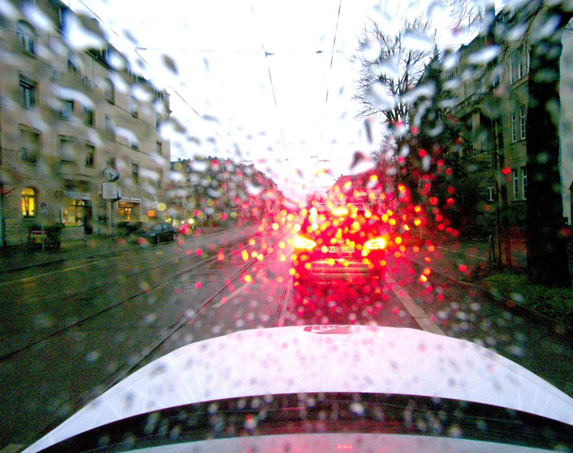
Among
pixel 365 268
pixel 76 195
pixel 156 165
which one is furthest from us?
pixel 156 165

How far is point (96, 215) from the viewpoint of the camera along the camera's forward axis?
26.5m

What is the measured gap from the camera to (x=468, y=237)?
49.2 ft

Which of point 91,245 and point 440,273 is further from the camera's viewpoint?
point 91,245

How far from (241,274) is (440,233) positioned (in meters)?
15.6

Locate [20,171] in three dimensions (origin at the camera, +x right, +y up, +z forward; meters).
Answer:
(-16.07, 3.39, 20.17)

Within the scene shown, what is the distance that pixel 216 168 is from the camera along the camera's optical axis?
5760 cm

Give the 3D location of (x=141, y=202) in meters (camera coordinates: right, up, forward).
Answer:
(-15.07, 2.65, 33.38)

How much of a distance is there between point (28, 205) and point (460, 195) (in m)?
26.5

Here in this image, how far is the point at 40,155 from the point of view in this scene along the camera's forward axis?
21451 mm

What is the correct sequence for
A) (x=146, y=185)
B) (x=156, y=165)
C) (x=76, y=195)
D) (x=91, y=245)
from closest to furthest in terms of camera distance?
(x=91, y=245)
(x=76, y=195)
(x=146, y=185)
(x=156, y=165)

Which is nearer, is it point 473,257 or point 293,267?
point 293,267

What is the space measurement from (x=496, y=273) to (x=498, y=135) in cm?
307

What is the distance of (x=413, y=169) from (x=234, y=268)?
47.0 ft

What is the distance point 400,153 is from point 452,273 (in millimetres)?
8354

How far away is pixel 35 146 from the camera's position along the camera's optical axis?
21.4 meters

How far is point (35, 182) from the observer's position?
832 inches

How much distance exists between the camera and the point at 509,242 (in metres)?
6.08

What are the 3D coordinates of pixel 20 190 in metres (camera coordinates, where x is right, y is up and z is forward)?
(-16.03, 2.26, 20.20)

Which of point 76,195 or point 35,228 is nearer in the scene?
point 35,228

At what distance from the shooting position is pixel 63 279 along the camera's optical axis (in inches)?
357

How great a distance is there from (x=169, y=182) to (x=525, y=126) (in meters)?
39.8

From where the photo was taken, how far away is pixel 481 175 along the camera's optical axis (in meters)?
19.6
